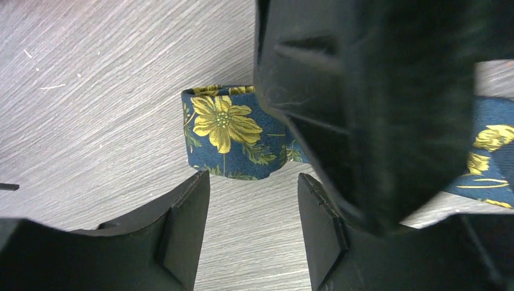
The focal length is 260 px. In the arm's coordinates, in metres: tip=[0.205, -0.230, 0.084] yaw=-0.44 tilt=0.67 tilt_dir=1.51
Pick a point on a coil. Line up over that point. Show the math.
Coil: at (233, 136)
Going straight down, the gripper lands at: (257, 172)
Offset right in the image ~ -0.014 m
Offset up in the image ~ 0.022 m
Image right, in the arm's axes = (cos(yaw), sin(yaw)) = (cos(-0.44), sin(-0.44)) = (0.905, -0.426)
Image up, in the arm's axes = (-sin(yaw), cos(yaw)) = (0.426, 0.905)
Move = offset right * image right + offset up * image up = -0.014 * (0.905, -0.426) + 0.022 * (0.426, 0.905) = (-0.003, 0.026) m
Goal = tip + move = (0.205, -0.230) + (-0.003, 0.026) = (0.202, -0.204) m
Length of the move = sqrt((-0.003)**2 + 0.026**2) = 0.026 m
Lined up already (within 0.02 m)? 0.026 >= 0.02, so no
